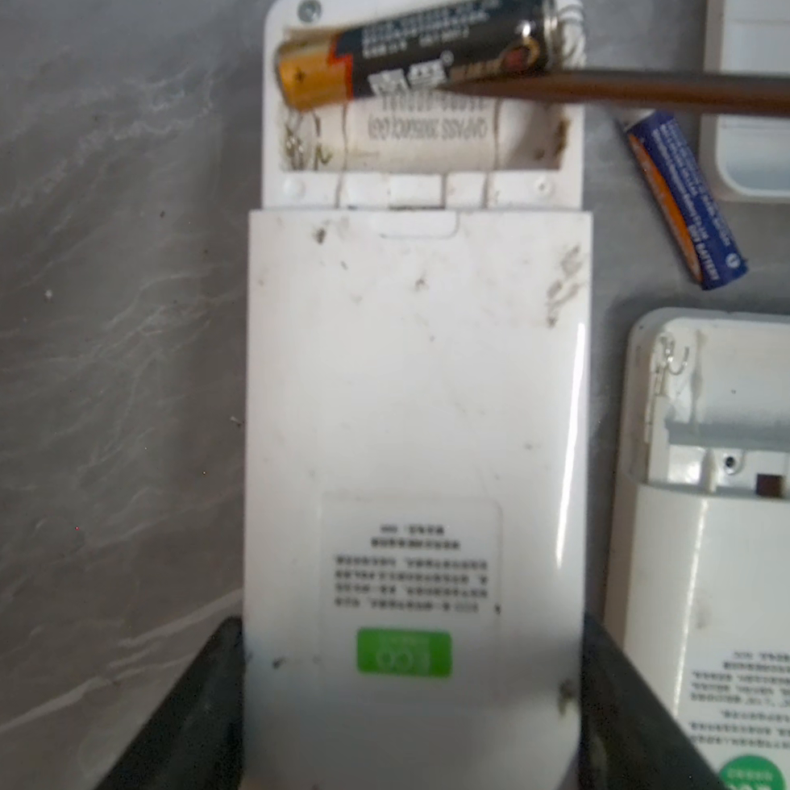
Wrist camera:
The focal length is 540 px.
**Report the longest visible dimension of the black-and-gold battery @ (480, 37). Use cm.**
I'd say 4.5cm.

**Judging from the image, how far is the black-and-gold battery @ (480, 37) from the blue battery @ (657, 141), in cm?**
~5.4cm

